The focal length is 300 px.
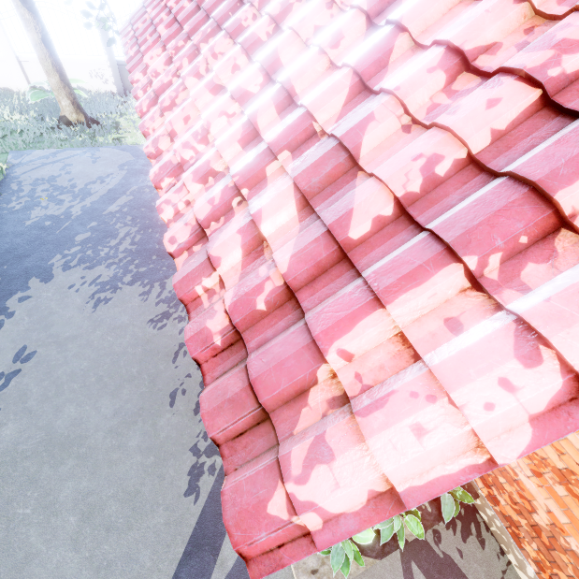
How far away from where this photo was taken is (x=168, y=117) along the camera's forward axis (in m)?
3.79

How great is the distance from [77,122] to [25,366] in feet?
31.7

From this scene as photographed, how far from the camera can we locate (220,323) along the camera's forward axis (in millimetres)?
2068

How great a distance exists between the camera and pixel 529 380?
1.11 metres

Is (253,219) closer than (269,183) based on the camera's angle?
Yes

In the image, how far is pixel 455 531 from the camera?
4381mm

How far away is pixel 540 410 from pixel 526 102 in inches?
57.7

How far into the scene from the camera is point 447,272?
4.62 feet

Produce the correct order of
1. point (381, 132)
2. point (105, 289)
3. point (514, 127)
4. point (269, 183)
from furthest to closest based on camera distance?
point (105, 289) → point (269, 183) → point (381, 132) → point (514, 127)

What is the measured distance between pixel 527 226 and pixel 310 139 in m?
1.63

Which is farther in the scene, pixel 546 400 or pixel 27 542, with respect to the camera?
pixel 27 542

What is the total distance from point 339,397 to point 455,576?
4.64 meters

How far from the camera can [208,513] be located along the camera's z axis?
419 cm

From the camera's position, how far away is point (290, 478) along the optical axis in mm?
1424

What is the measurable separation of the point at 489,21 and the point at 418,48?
456mm

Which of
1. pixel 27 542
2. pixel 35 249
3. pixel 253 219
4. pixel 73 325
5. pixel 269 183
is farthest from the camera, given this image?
pixel 35 249

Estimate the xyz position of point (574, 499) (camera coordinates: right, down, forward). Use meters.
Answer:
(3.13, 2.31, 3.25)

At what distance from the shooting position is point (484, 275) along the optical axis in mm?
1359

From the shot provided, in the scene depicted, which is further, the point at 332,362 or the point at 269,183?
the point at 269,183

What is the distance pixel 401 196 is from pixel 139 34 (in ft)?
24.3

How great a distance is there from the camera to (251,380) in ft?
5.67

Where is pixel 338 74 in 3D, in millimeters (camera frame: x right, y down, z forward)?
(380, -1676, 2332)

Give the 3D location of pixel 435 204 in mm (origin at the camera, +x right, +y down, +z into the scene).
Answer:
(792, -462, 1618)
